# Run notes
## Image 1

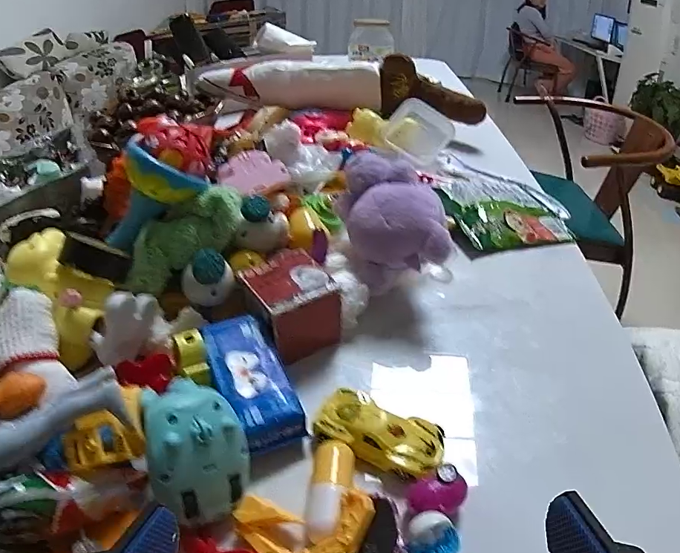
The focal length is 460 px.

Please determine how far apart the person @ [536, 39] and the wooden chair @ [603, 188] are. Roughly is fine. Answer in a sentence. I get 342 cm.
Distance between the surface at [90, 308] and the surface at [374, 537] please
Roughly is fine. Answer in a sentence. The distance is about 20 cm.
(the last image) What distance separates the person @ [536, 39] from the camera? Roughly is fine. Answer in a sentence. The camera is 369 cm from the person @ [536, 39].
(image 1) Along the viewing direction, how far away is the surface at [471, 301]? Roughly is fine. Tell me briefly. Around 36 cm.
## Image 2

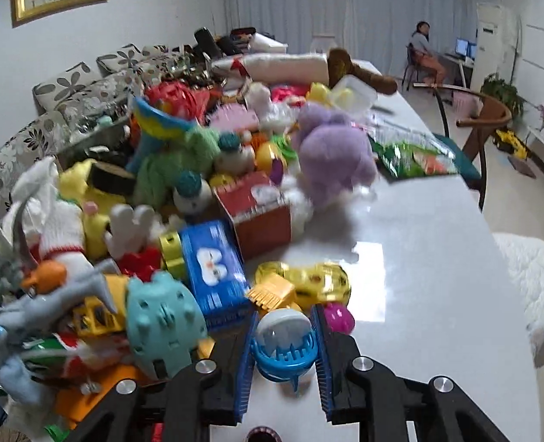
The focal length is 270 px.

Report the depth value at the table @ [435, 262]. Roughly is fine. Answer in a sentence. It's 22 cm away.
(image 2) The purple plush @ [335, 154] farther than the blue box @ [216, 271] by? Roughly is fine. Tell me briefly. Approximately 4 cm.
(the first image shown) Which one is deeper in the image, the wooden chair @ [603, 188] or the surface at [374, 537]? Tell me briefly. Farther: the wooden chair @ [603, 188]
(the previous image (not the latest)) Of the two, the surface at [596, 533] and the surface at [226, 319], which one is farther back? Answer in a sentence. The surface at [226, 319] is the more distant one.
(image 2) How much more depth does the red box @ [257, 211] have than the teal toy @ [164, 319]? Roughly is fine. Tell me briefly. Around 7 cm, I think.
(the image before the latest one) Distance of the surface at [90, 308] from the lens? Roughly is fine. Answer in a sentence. The surface at [90, 308] sits about 24 cm away.
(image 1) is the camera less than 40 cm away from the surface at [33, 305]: Yes
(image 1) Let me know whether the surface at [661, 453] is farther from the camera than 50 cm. No
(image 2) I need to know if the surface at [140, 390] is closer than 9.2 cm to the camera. Yes
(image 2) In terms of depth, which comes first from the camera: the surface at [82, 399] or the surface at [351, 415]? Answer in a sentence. I'd say the surface at [351, 415].
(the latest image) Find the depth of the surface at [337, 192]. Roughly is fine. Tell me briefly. Estimated at 25 cm.
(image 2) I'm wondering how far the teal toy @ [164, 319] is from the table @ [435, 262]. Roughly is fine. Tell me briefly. Straight line: 23 cm.
